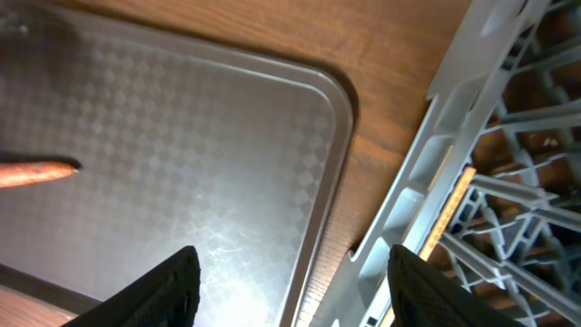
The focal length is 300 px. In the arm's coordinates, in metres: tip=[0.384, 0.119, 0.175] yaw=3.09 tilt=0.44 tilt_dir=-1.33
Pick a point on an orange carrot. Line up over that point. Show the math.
Orange carrot: at (19, 173)
Going straight down, the gripper lands at: (314, 198)
Gap right in the picture ≈ -0.298 m
Gap up in the picture ≈ 0.019 m
Picture right, in the arm's axes = (cos(yaw), sin(yaw)) = (cos(3.09), sin(3.09)) = (-0.999, 0.052)
Picture up, in the arm's axes = (-sin(yaw), cos(yaw)) = (-0.052, -0.999)
Move = gap right · picture right + gap up · picture up = -0.298 · (-0.999, 0.052) + 0.019 · (-0.052, -0.999) = (0.297, -0.034) m
Goal = tip + move = (0.384, 0.119) + (0.297, -0.034) = (0.681, 0.085) m
Length of the move = √(0.297² + (-0.034)²) = 0.299 m
Lined up before moving (within 0.02 m)? 0.299 ≥ 0.02, so no
